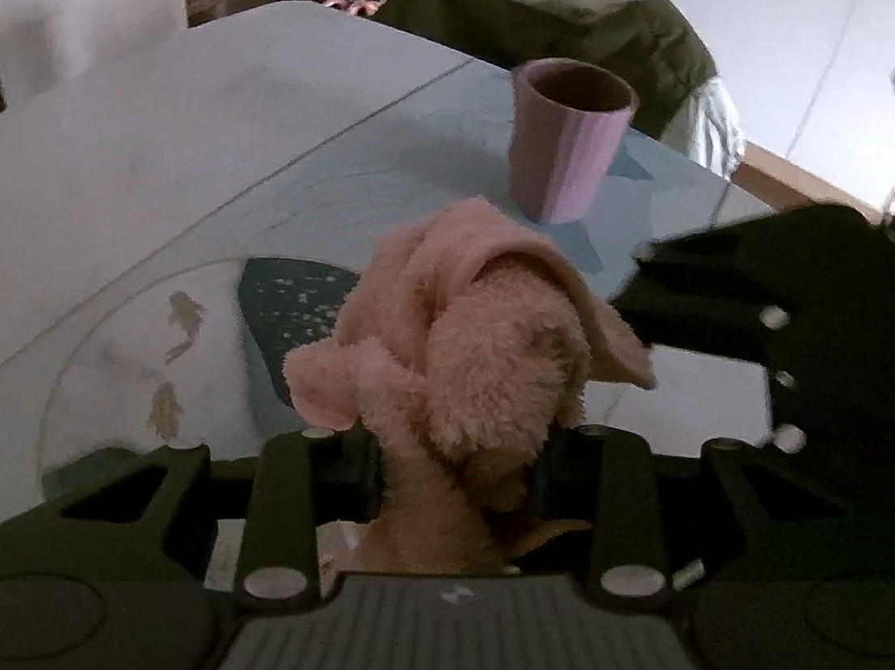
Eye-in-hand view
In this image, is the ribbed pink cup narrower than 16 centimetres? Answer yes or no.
Yes.
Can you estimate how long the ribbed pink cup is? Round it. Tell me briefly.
I'd say 12 centimetres.
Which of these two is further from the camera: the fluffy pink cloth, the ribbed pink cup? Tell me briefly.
It would be the ribbed pink cup.
